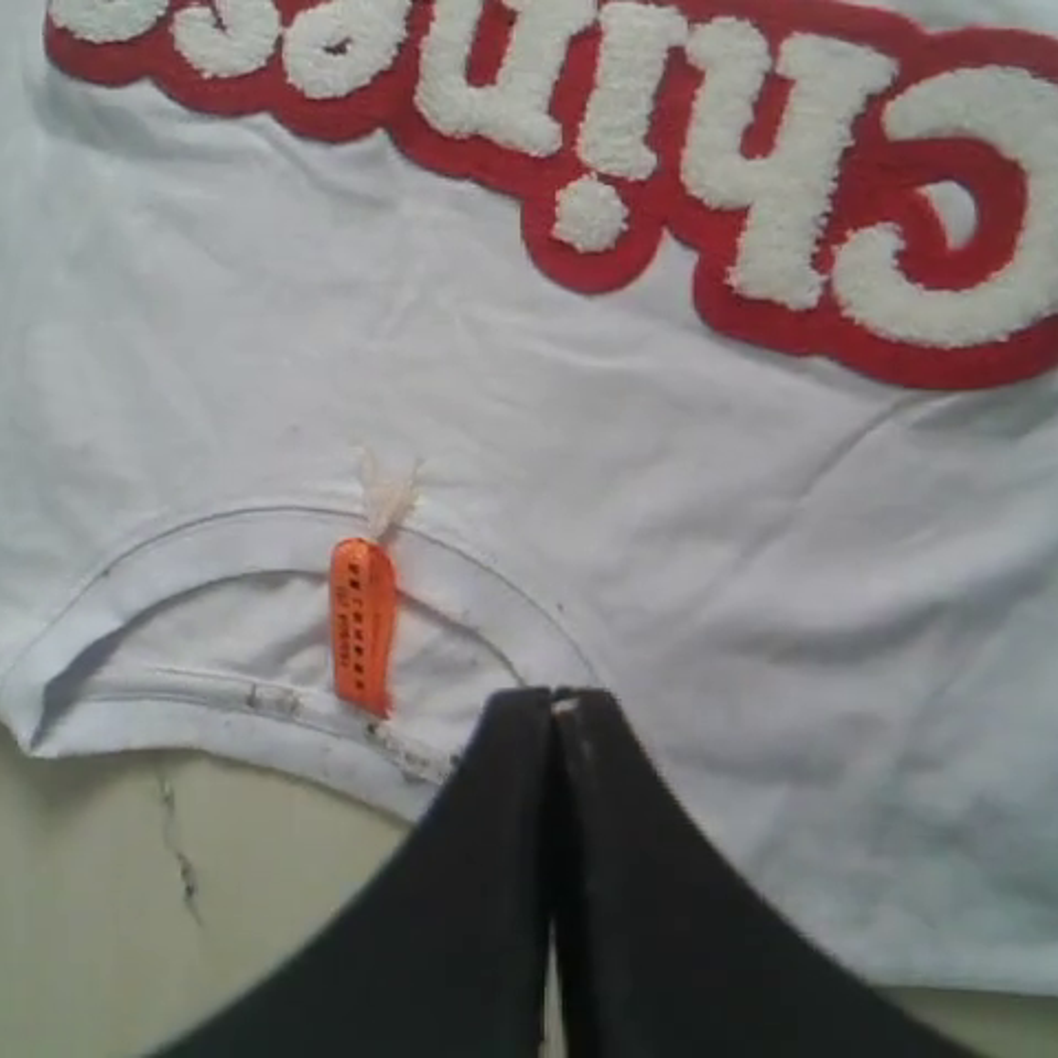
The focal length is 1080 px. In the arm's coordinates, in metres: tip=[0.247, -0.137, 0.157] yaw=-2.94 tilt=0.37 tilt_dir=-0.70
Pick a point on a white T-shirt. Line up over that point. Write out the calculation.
White T-shirt: pixel (803, 342)
Where the gripper would land: (703, 556)
Error right in the picture ≈ 0.025 m
Error up in the picture ≈ 0.055 m
Picture right, in the arm's axes = (cos(yaw), sin(yaw)) = (cos(-2.94), sin(-2.94)) = (-0.980, -0.200)
Picture up, in the arm's axes = (-sin(yaw), cos(yaw)) = (0.200, -0.980)
Move = error right · picture right + error up · picture up = 0.025 · (-0.980, -0.200) + 0.055 · (0.200, -0.980) = (-0.013, -0.059) m
Goal = tip + move = (0.247, -0.137) + (-0.013, -0.059) = (0.234, -0.196) m
Length of the move = √((-0.013)² + (-0.059)²) = 0.060 m
Lined up already (within 0.02 m)? 0.060 ≥ 0.02, so no
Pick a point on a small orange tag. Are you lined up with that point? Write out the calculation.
Small orange tag: pixel (362, 567)
Where the gripper would land: (703, 556)
Error right in the picture ≈ -0.092 m
Error up in the picture ≈ -0.006 m
Picture right, in the arm's axes = (cos(yaw), sin(yaw)) = (cos(-2.94), sin(-2.94)) = (-0.980, -0.200)
Picture up, in the arm's axes = (-sin(yaw), cos(yaw)) = (0.200, -0.980)
Move = error right · picture right + error up · picture up = -0.092 · (-0.980, -0.200) + (-0.006) · (0.200, -0.980) = (0.089, 0.024) m
Goal = tip + move = (0.247, -0.137) + (0.089, 0.024) = (0.336, -0.113) m
Length of the move = √(0.089² + 0.024²) = 0.092 m
Lined up (within 0.02 m)? 0.092 ≥ 0.02, so no
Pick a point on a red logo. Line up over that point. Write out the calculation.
Red logo: pixel (911, 203)
Where the gripper would land: (703, 556)
Error right in the picture ≈ 0.050 m
Error up in the picture ≈ 0.089 m
Picture right, in the arm's axes = (cos(yaw), sin(yaw)) = (cos(-2.94), sin(-2.94)) = (-0.980, -0.200)
Picture up, in the arm's axes = (-sin(yaw), cos(yaw)) = (0.200, -0.980)
Move = error right · picture right + error up · picture up = 0.050 · (-0.980, -0.200) + 0.089 · (0.200, -0.980) = (-0.031, -0.097) m
Goal = tip + move = (0.247, -0.137) + (-0.031, -0.097) = (0.216, -0.234) m
Length of the move = √((-0.031)² + (-0.097)²) = 0.102 m
Lined up already (within 0.02 m)? 0.102 ≥ 0.02, so no
